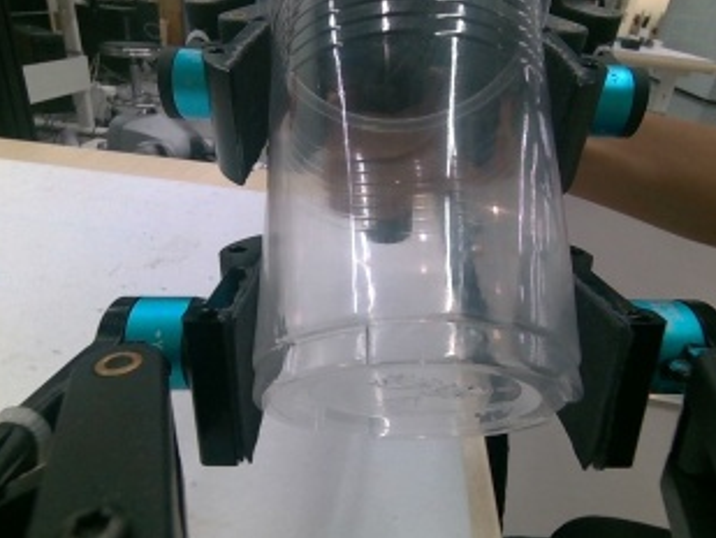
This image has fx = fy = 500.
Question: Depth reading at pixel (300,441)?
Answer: 246 mm

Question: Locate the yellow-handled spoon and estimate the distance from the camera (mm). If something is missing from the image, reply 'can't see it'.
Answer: can't see it

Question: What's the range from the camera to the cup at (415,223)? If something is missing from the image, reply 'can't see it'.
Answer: 80 mm

